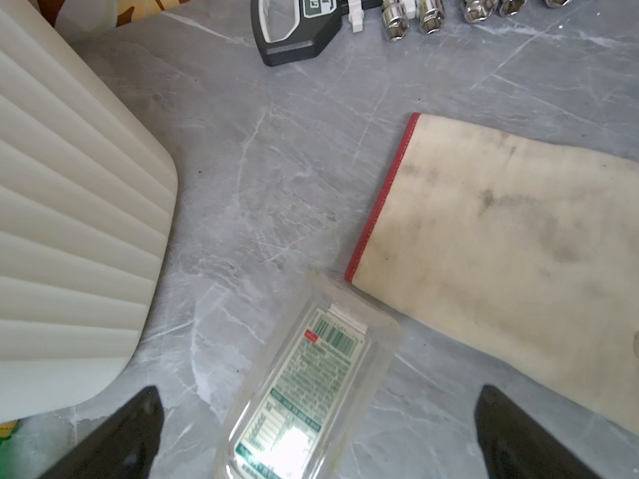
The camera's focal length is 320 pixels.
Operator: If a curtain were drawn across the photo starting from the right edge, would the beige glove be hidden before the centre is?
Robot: yes
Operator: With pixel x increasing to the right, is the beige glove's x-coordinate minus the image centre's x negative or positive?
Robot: positive
